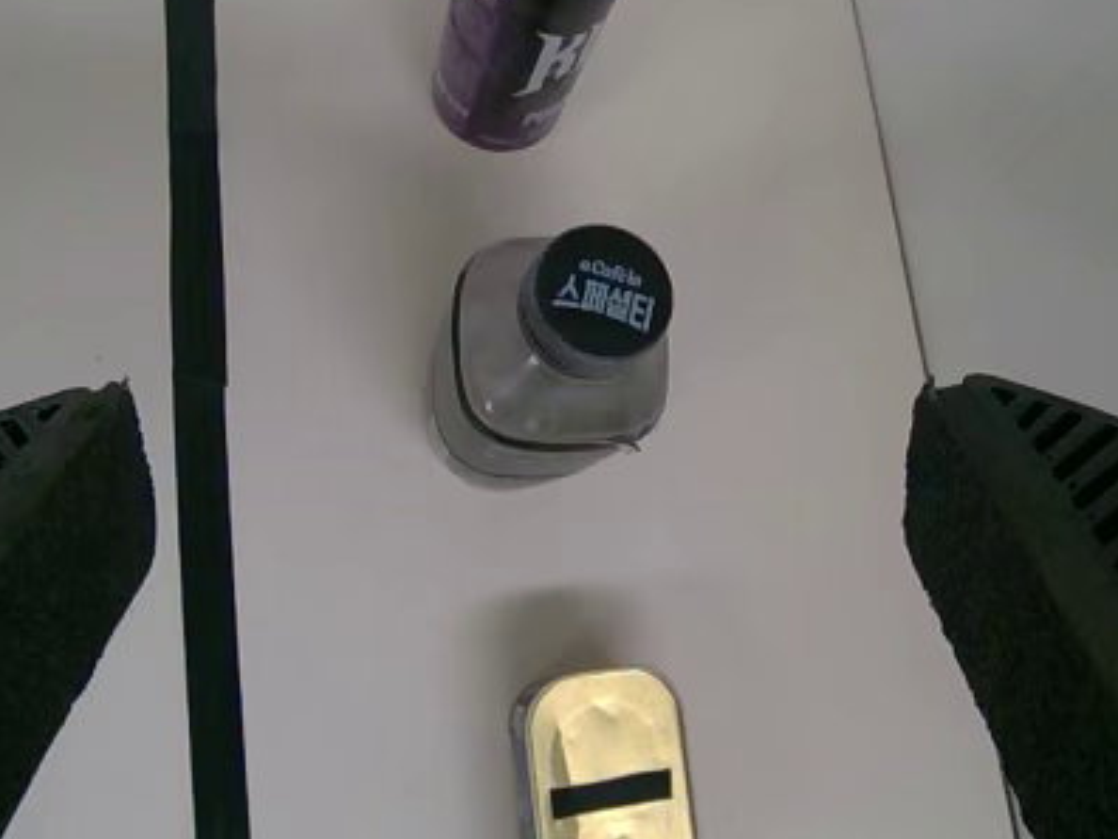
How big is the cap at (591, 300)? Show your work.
True size ≈ 4.2 cm
Endpoints: (532, 343), (656, 254)
Size in the image = √((656 - 532)² + (343 - 254)²) = 153 px
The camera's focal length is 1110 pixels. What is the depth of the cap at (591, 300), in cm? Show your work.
Depth = focal length × true size / size in the image = 1110 × 4.2 / 153 = 30.5 cm
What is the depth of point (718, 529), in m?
0.461
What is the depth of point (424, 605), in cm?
42.2
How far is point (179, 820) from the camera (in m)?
0.381
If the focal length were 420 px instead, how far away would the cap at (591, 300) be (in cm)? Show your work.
Depth = focal length × true size / size in the image = 420 × 4.2 / 153 = 11.5 cm
